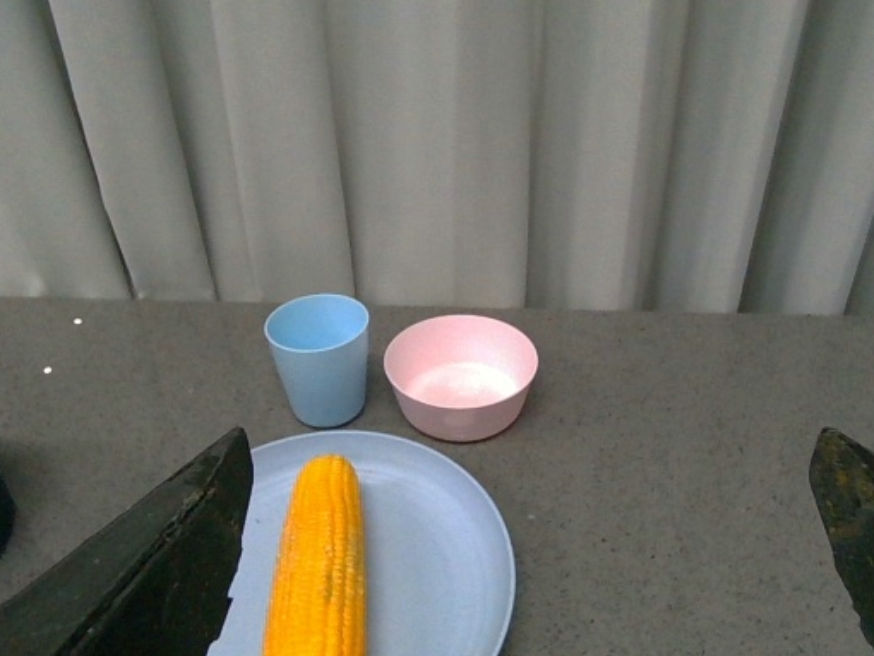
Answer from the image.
How far forward along the tool axis does the corn at [314, 636] sit relative to the gripper's fingertips?
Answer: Only counting the approach direction, the corn at [314, 636] is forward of the fingertip plane by 12.2 centimetres.
Is the corn at [314, 636] right of the gripper or left of it?
Answer: The side of the gripper that the corn at [314, 636] is on is the left.
What's the image-vertical offset of the corn at [314, 636] from the gripper's line in the wrist camera?
Answer: From the hand camera's perspective, the corn at [314, 636] is offset from the gripper centerline by 23.4 centimetres down.
